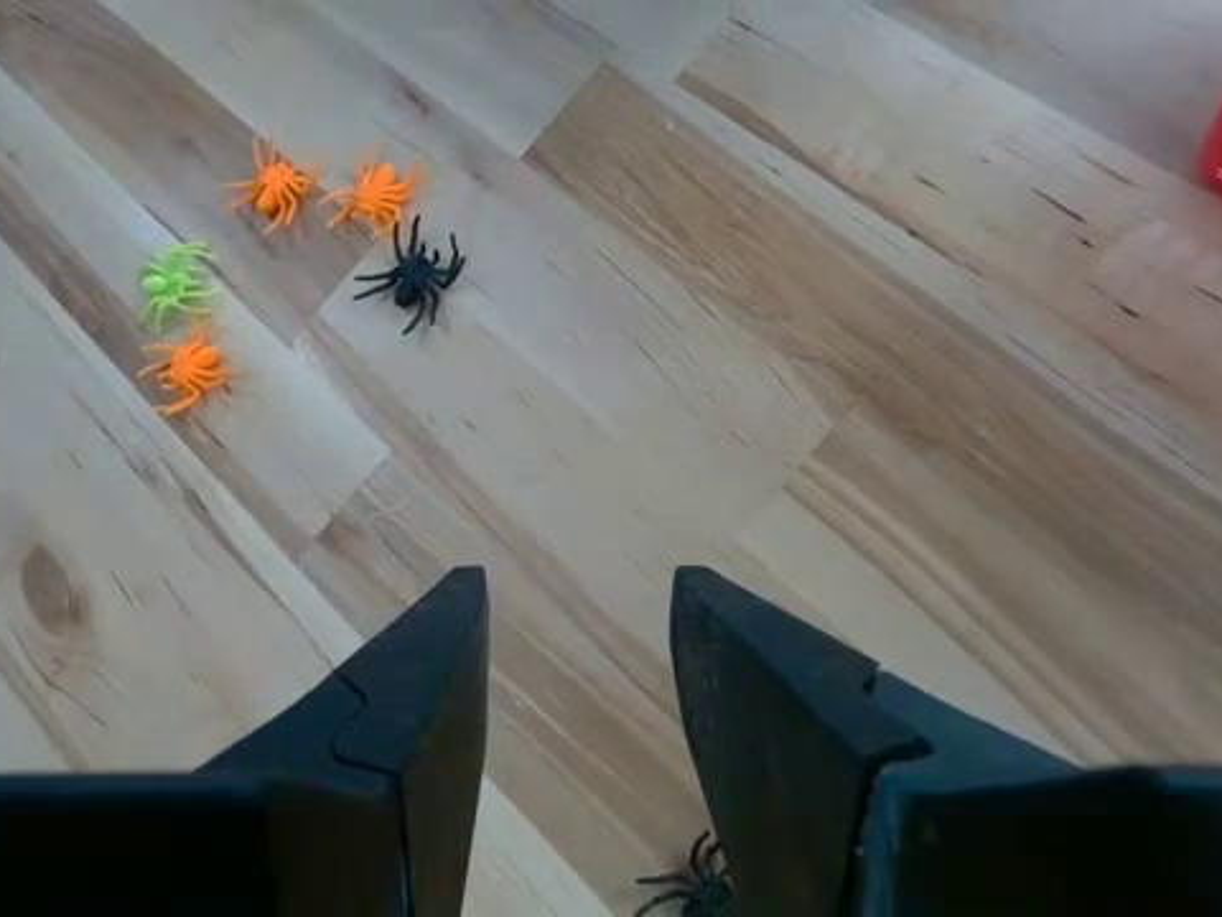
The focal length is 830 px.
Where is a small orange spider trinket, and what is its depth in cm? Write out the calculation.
Pixel: (380, 194)
Endpoints: (365, 220), (378, 160)
Apparent size = √((378 − 365)² + (220 − 160)²) = 61 px
Physical size ≈ 2.0 cm
Distance = focal length × physical size ÷ apparent size = 830 × 2.0 ÷ 61 = 27.2 cm
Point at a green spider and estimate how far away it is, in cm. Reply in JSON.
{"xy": [176, 289], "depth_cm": 27.0}
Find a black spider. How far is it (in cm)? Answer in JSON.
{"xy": [421, 278], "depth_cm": 24.6}
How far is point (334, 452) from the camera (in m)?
0.244
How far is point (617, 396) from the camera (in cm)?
22.4
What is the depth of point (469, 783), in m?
0.088
